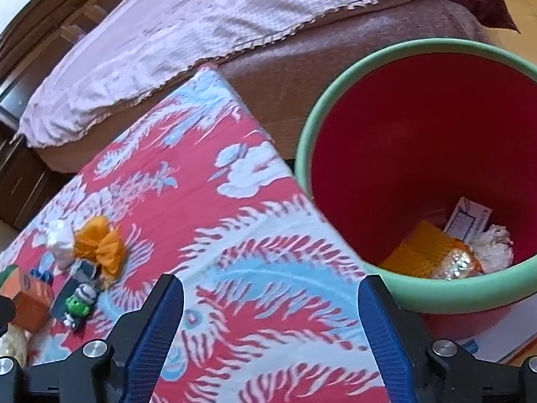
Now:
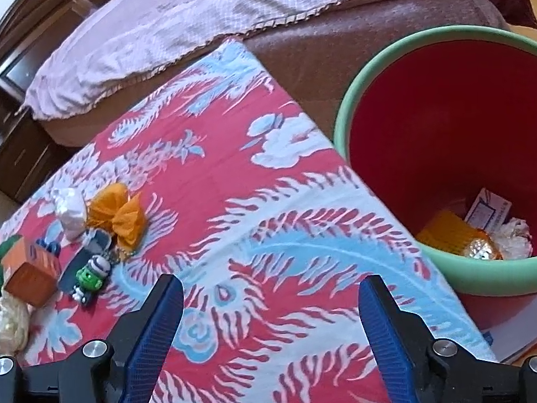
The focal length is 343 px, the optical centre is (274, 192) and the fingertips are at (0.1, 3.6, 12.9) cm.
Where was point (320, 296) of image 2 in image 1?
[274, 318]
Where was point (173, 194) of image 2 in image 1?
[150, 224]
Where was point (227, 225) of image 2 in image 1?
[195, 253]
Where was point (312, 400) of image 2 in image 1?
out of view
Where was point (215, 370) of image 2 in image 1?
[185, 387]
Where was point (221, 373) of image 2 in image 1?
[190, 390]
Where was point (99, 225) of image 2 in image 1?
[84, 255]
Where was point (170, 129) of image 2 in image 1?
[148, 160]
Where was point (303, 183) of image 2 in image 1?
[261, 212]
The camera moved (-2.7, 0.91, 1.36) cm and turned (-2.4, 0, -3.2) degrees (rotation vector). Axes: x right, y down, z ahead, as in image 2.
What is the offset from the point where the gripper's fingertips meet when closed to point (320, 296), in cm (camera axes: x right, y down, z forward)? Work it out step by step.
Match in image 1: (274, 318)
Lens distortion: small
Corrected for the turn = (274, 318) rotated by (2.4, 0, 3.2) degrees = (267, 302)
Shift in x = 267 − 320 = -53 px
Pixels from centre = 267 − 274 = -7 px
Depth = (focal length × move right − pixels from centre × move ahead) / shift = (343 × (-2.7) − (-7) × 1.36) / (-53) = (-926.1 − (-9.52)) / (-53) = -916.58 / (-53) = 17.3 cm
Right of the camera ≈ 2.5 cm
Down from the camera ≈ 5.4 cm
From the fingertips = (right, down, depth) − fingertips = (2.5, 5.4, 17.3) − (0.1, 3.6, 12.9) = (2.4, 1.8, 4.4) cm
Would closing now pinch that exact spot? no
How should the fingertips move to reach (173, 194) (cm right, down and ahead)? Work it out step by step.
Match in image 1: (150, 224)
Lens distortion: too large to triangulate
Depth by eye ≈ 27.4 cm
Right of the camera ≈ -8.3 cm
Down from the camera ≈ 0.2 cm
From the fingertips = (right, down, depth) − fingertips = (-8.3, 0.2, 27.4) − (0.1, 3.6, 12.9) = (-8.4, -3.4, 14.5) cm
Would closing now pinch that exact spot? no
